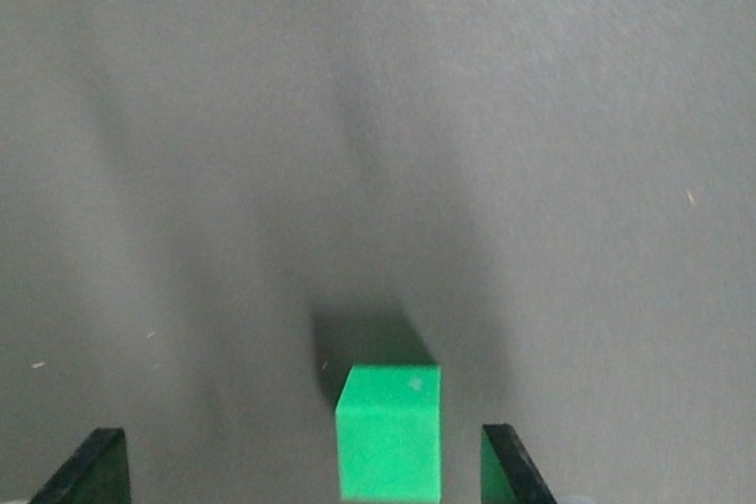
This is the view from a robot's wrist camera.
- For a two-finger grasp, how wide is the green cube at (389, 410)? A rough figure will do. Reply in plain English.
- Around 3 centimeters, I'd say.
